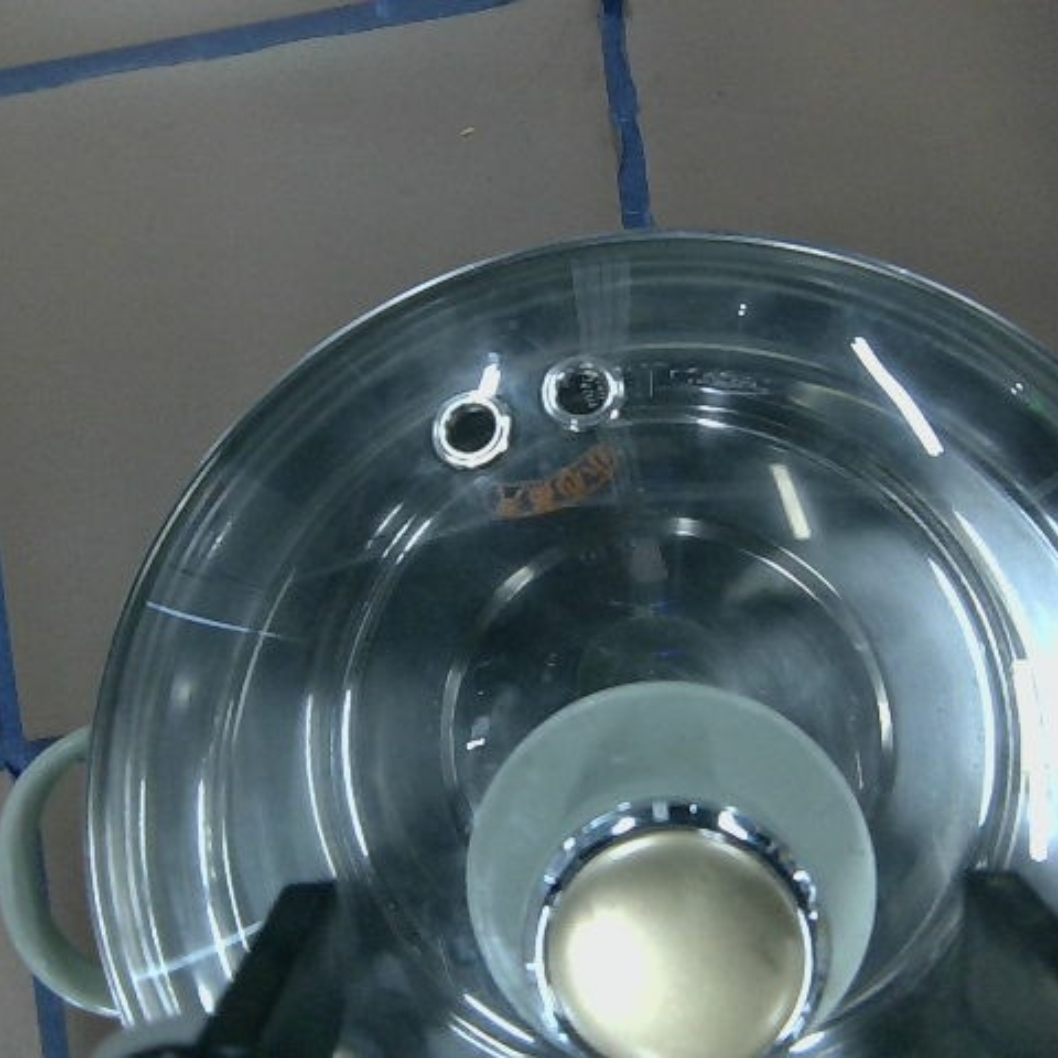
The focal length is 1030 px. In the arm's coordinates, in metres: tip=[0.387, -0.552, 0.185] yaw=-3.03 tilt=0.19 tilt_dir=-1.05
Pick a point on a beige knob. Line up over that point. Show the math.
Beige knob: at (677, 946)
Going straight down, the gripper lands at: (642, 898)
Offset right in the picture ≈ 0.005 m
Offset up in the picture ≈ -0.003 m
Picture right, in the arm's axes = (cos(yaw), sin(yaw)) = (cos(-3.03), sin(-3.03)) = (-0.994, -0.111)
Picture up, in the arm's axes = (-sin(yaw), cos(yaw)) = (0.111, -0.994)
Move = offset right · picture right + offset up · picture up = 0.005 · (-0.994, -0.111) + (-0.003) · (0.111, -0.994) = (-0.005, 0.002) m
Goal = tip + move = (0.387, -0.552) + (-0.005, 0.002) = (0.382, -0.550) m
Distance to move = √((-0.005)² + 0.002²) = 0.005 m
Lined up already (within 0.02 m)? 0.005 < 0.02, so yes
